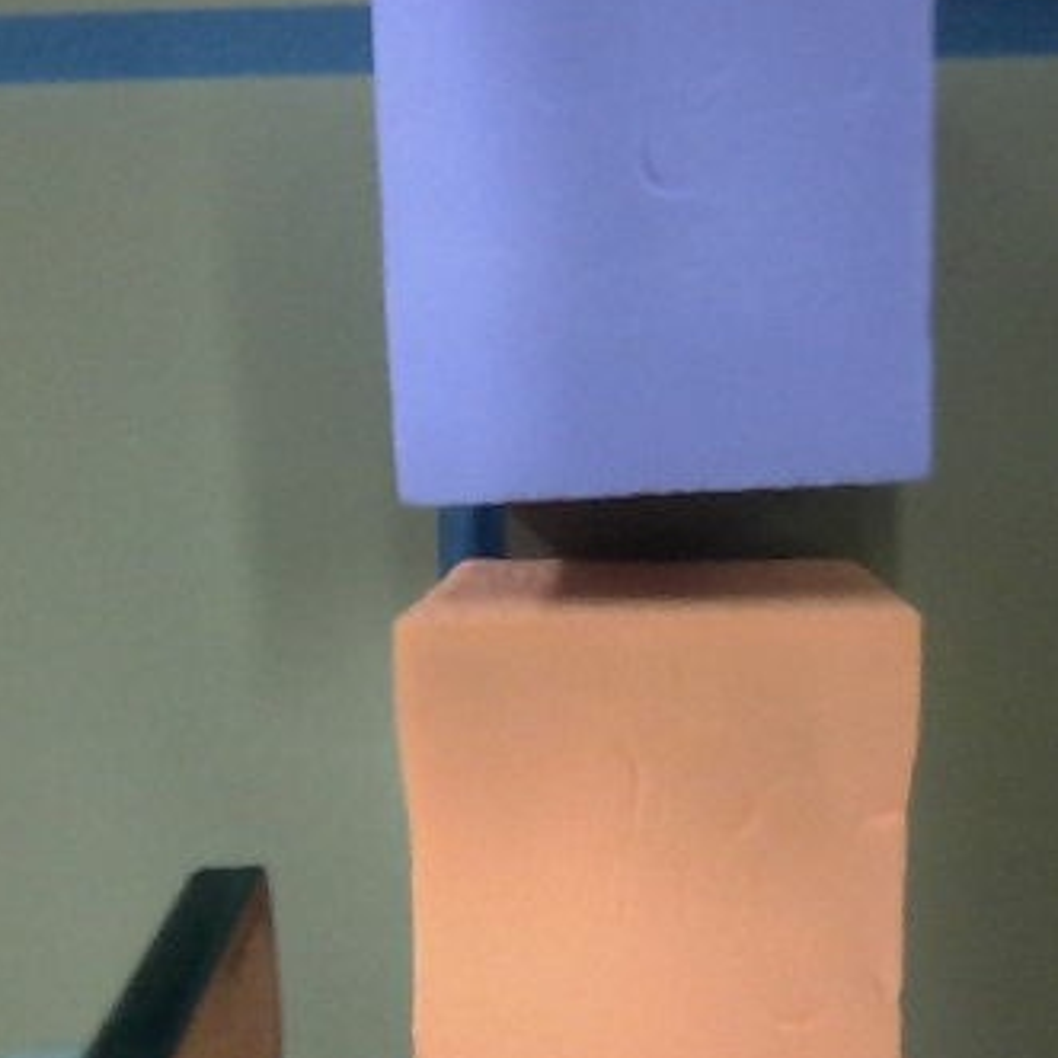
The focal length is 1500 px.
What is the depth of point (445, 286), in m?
0.164
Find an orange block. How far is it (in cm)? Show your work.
Position in the image: (663, 752)
Edge pixels: (413, 847), (902, 847)
Size in pixels = 902 - 413 = 489 px
Physical size: about 5.6 cm
Depth = focal length * physical size / size in pixels = 1500 * 5.6 / 489 = 17.2 cm
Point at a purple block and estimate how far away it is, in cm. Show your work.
Position in the image: (656, 126)
Edge pixels: (385, 221), (928, 191)
Size in pixels = sqrt((928 - 385)^2 + (221 - 191)^2) = 544 px
Physical size: about 5.9 cm
Depth = focal length * physical size / size in pixels = 1500 * 5.9 / 544 = 16.3 cm
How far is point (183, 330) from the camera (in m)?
0.229
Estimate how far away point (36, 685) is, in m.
0.236
